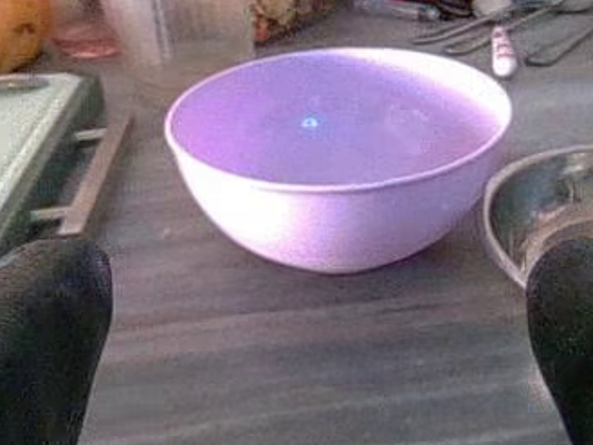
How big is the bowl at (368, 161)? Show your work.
Real size ≈ 11.7 cm
Edges: (177, 161), (496, 161)
Size in the image = 496 - 177 = 319 px
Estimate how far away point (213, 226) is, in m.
0.341
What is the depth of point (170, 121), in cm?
29.6
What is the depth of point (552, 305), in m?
0.093
